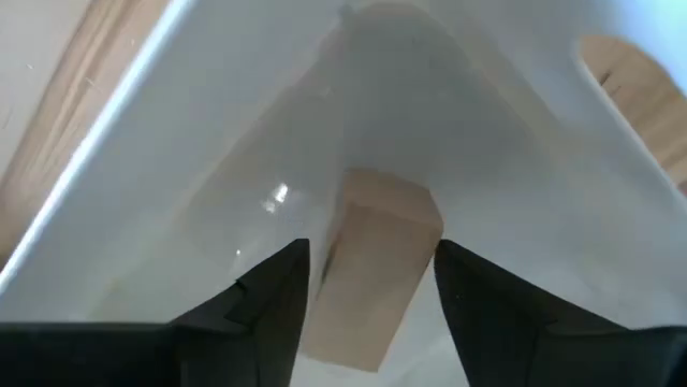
| the white bin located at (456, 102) vs the plain wood plank located at (118, 22) closer to fingers | the white bin |
